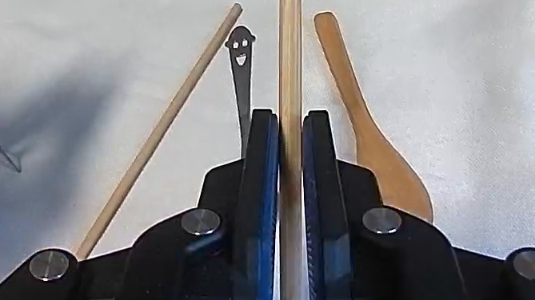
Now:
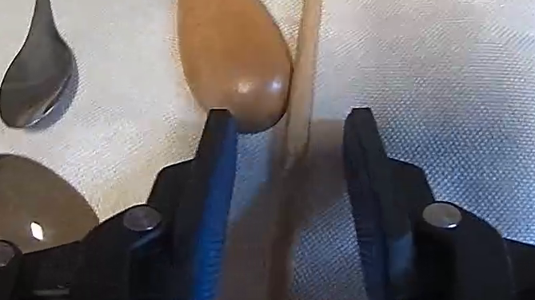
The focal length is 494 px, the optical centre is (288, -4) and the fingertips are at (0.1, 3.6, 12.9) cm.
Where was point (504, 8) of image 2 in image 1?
out of view
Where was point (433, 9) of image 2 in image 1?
[517, 167]
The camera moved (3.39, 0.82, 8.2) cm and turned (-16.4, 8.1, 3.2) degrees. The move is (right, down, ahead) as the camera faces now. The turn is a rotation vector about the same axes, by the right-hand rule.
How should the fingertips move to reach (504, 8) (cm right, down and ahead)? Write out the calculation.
In image 1: out of view, so can't triangulate
Depth by eye ≈ 12.9 cm
Right of the camera ≈ 6.1 cm
Down from the camera ≈ 0.3 cm
From the fingertips = (right, down, depth) - fingertips = (6.1, 0.3, 12.9) - (0.1, 3.6, 12.9) = (6.0, -3.3, 0.0) cm
Between the fingers? no
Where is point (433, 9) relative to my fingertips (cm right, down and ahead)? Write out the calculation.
In image 1: (517, 167)
Lens distortion: too large to triangulate
Depth by eye ≈ 13.4 cm
Right of the camera ≈ 4.1 cm
Down from the camera ≈ 0.4 cm
From the fingertips = (right, down, depth) - fingertips = (4.1, 0.4, 13.4) - (0.1, 3.6, 12.9) = (4.0, -3.2, 0.5) cm
Between the fingers? no
